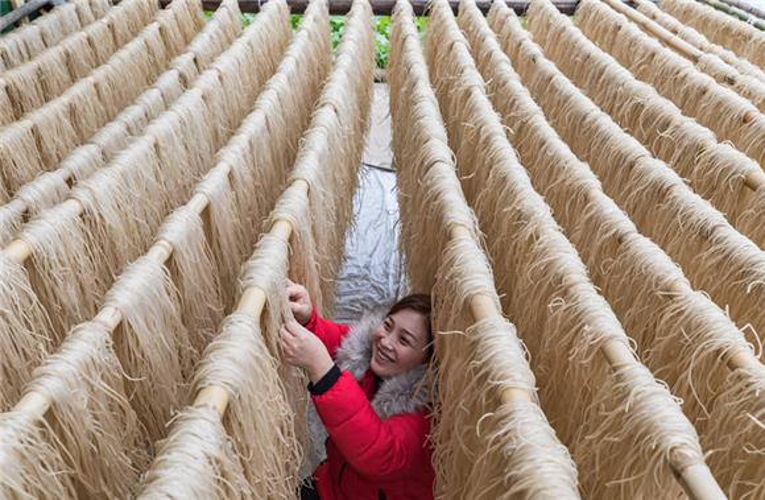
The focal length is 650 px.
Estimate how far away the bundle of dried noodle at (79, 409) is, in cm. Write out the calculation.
Endpoints: (93, 319), (92, 499)
Physical span ~ 26.8 cm
Apparent span = sqrt((93 - 92)**2 + (499 - 319)**2) = 180 px
Distance = focal length * physical span / apparent span = 650 * 26.8 / 180 = 96.8 cm
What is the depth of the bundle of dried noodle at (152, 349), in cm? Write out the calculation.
Endpoints: (141, 257), (154, 439)
Physical span ~ 31.8 cm
Apparent span = sqrt((154 - 141)**2 + (439 - 257)**2) = 182 px
Distance = focal length * physical span / apparent span = 650 * 31.8 / 182 = 113.6 cm
